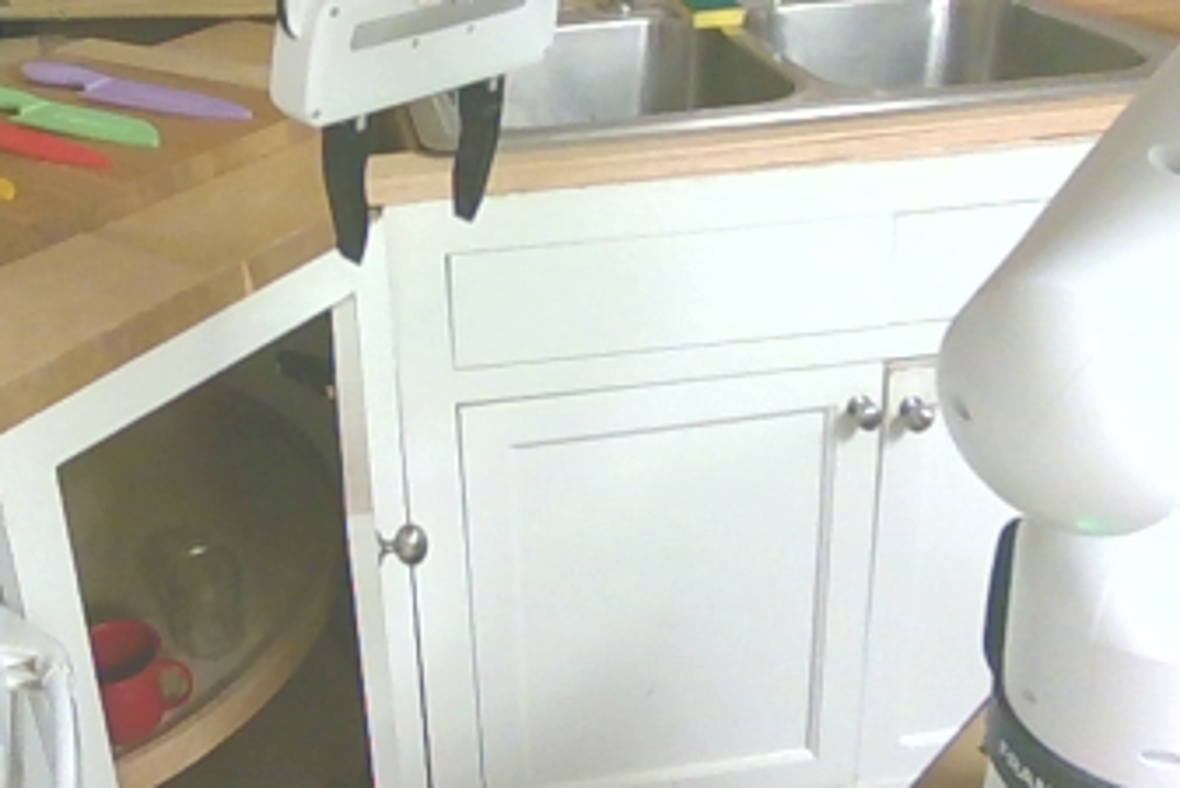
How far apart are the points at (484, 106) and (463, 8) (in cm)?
7.4
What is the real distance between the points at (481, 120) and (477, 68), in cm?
4.2
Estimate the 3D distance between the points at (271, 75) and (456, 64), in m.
0.117
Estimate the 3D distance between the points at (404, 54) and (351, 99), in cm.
4.2
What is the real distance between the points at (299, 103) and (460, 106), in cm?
14.6
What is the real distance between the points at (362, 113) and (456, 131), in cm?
10.1
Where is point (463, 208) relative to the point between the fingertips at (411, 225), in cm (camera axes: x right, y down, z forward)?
3.4, -1.1, 1.9
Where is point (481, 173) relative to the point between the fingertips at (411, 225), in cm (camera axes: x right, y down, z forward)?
4.4, -3.3, 1.0
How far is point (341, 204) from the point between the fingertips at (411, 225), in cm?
5.8
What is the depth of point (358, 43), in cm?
76.1
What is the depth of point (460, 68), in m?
0.820
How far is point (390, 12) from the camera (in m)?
0.772
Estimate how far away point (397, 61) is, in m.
0.785
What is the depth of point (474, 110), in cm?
85.6
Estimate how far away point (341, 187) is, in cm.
82.1
